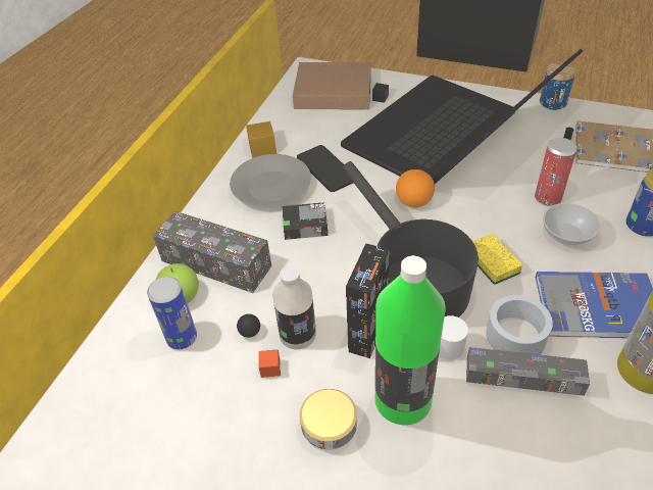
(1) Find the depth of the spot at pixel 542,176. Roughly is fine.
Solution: 121 cm
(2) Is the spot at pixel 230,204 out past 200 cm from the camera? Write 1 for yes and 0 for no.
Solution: 0
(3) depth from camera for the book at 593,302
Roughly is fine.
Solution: 106 cm
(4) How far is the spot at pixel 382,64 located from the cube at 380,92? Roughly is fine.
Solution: 141 cm
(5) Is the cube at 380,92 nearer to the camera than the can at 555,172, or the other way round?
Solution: the can
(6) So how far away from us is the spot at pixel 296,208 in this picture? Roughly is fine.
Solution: 124 cm
